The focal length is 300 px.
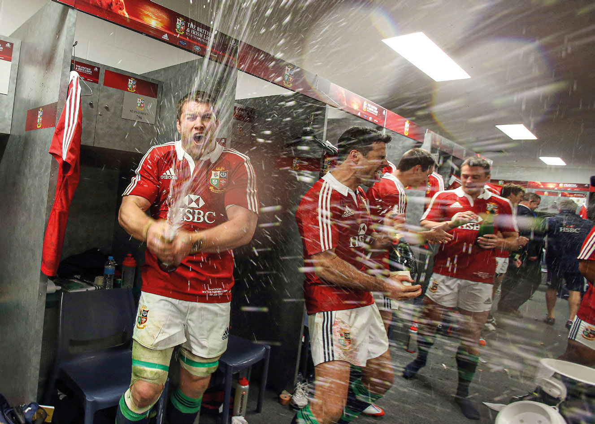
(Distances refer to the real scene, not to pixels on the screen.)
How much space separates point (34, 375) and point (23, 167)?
2.06ft

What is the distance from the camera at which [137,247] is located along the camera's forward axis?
1.26 metres

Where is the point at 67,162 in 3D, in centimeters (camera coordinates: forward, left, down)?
(76, 59, -13)

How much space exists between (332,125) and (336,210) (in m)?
1.18

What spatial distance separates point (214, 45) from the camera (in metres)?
1.04

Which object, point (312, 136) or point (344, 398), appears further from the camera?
point (312, 136)

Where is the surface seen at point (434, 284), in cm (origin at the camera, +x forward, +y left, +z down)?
(148, -68, 36)

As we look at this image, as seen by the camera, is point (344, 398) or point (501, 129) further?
point (501, 129)

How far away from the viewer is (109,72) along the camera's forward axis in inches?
43.6

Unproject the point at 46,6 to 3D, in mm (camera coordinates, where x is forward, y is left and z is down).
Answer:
(885, 749, -612)

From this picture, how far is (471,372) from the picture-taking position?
1503 millimetres

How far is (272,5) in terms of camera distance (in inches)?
83.9

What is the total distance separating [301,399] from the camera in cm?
122

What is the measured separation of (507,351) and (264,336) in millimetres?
1798

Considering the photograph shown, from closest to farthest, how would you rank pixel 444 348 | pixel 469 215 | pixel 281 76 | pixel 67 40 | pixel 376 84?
1. pixel 67 40
2. pixel 469 215
3. pixel 281 76
4. pixel 444 348
5. pixel 376 84

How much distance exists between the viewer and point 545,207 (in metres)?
1.01

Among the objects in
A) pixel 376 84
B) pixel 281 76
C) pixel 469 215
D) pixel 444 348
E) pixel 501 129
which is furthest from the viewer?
pixel 376 84

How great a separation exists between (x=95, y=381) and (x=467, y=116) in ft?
7.56

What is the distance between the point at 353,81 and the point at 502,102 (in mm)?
1669

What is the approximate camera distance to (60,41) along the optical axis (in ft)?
2.59

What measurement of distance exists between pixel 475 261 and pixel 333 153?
0.81 m

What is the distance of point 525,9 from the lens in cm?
177

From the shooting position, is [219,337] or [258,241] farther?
[258,241]
